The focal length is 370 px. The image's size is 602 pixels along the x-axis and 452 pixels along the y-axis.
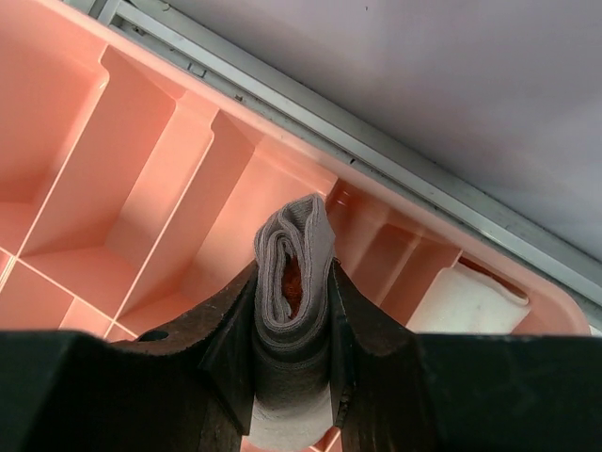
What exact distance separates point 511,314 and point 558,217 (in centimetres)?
11.4

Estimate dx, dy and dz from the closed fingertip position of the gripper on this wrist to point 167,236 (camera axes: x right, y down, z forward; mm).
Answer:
(-65, -12, 35)

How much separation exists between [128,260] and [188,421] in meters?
0.20

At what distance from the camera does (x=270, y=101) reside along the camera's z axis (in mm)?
250

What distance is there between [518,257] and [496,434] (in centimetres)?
24.4

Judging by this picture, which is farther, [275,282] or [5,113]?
[5,113]

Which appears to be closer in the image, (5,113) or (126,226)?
(5,113)

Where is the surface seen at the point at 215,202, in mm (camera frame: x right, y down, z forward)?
(-55, -12, 218)

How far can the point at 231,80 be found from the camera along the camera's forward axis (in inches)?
9.98

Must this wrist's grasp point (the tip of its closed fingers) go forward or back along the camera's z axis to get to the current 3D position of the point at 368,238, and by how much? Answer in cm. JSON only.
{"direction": "forward", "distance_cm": 7.8}

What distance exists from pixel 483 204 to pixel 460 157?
4.0 centimetres

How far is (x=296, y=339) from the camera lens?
0.379 feet

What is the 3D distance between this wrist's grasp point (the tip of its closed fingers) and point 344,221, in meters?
0.09

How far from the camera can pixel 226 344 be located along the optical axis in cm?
8.2

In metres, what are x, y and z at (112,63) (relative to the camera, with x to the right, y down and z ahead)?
(-0.092, -0.075, 0.172)

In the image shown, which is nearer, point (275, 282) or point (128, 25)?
point (275, 282)

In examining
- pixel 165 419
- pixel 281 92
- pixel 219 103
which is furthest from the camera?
pixel 281 92

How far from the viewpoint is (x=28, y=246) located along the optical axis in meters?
0.18

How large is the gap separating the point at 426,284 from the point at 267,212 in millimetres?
106

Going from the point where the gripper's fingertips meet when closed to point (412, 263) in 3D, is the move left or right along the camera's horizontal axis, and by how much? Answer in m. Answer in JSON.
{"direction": "right", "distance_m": 0.065}

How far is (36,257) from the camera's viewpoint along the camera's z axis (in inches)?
7.41

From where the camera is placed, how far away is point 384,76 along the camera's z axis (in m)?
0.21

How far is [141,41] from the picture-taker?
0.867ft

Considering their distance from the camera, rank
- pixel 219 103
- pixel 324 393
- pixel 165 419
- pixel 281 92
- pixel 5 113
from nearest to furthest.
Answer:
pixel 165 419 < pixel 324 393 < pixel 219 103 < pixel 5 113 < pixel 281 92

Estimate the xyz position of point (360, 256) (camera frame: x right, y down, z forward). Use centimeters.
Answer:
(3.2, 2.0, 22.8)

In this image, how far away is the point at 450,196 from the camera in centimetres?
24.3

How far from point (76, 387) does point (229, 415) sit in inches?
2.30
